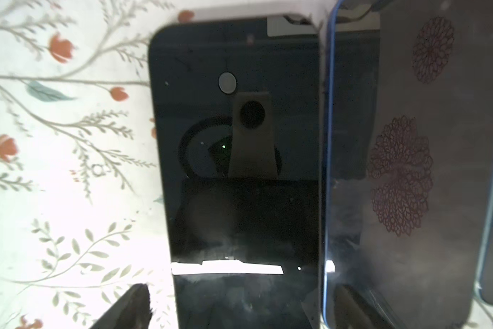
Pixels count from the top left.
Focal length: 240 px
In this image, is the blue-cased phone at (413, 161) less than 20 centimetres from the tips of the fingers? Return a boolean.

True

